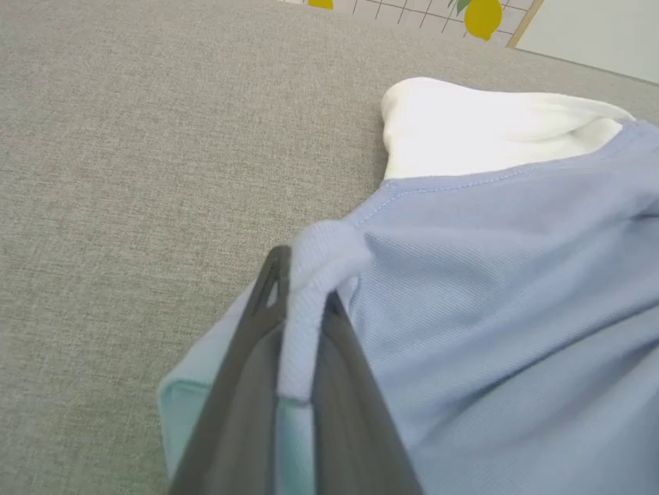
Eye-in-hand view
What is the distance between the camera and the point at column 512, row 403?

141 mm

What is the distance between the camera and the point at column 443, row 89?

227 mm

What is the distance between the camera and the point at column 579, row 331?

161 mm

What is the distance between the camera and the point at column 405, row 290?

153 mm

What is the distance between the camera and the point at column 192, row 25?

257 mm

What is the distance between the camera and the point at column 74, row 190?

160 mm

